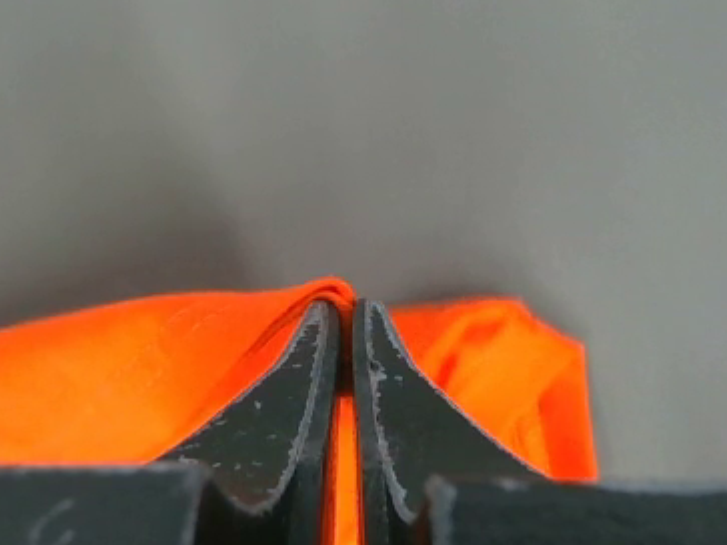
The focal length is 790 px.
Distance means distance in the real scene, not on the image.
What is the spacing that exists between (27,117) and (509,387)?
19.7 centimetres

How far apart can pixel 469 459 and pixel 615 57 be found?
247 millimetres

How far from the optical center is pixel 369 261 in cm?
28.8

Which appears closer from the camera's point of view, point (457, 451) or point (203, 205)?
point (457, 451)

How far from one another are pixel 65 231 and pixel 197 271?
50mm

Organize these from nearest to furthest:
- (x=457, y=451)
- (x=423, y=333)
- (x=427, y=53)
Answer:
(x=457, y=451) → (x=423, y=333) → (x=427, y=53)

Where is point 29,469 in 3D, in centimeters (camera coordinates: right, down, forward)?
(-1.5, 0.9, 3.5)

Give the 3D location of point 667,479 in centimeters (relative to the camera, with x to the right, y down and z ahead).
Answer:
(11.3, 7.6, 29.5)

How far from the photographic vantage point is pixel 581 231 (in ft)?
0.95

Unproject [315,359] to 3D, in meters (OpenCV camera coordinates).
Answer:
(-0.007, 0.012, 0.111)

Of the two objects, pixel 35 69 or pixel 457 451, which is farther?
pixel 35 69

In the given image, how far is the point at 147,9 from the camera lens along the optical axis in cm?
28.2

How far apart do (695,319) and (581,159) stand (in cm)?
7.4

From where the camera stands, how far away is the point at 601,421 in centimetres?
29.4

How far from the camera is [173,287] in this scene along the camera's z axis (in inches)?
11.28

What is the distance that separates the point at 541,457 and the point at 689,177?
118mm

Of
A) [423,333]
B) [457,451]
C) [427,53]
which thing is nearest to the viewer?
[457,451]

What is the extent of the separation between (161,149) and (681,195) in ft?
0.64

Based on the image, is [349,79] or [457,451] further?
[349,79]

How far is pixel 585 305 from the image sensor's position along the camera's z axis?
11.49 inches

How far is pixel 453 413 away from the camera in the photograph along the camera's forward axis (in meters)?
0.09

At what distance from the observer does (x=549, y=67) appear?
0.29m

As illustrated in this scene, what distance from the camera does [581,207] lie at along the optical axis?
29.0 cm
